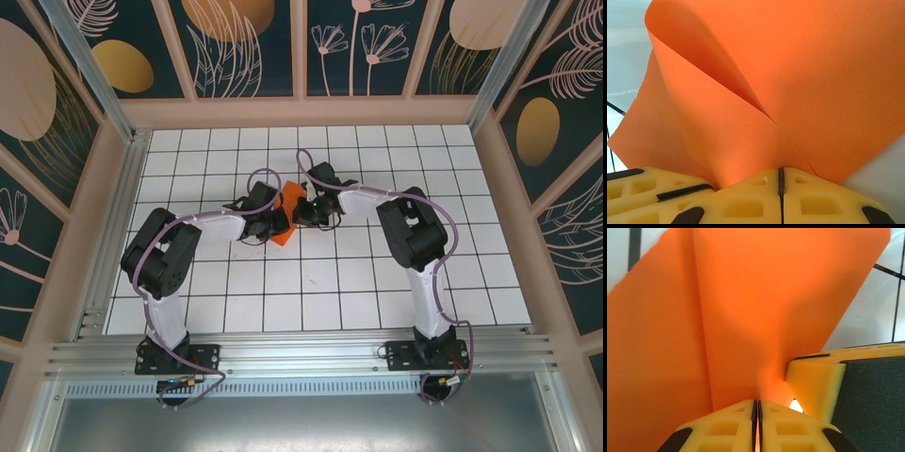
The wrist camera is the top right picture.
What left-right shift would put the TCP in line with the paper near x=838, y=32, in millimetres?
Estimate: 16 millimetres to the right.
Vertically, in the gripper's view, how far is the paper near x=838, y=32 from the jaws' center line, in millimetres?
56 millimetres up in the wrist view.
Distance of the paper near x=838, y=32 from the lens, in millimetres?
Roughly 69 millimetres from the viewpoint.
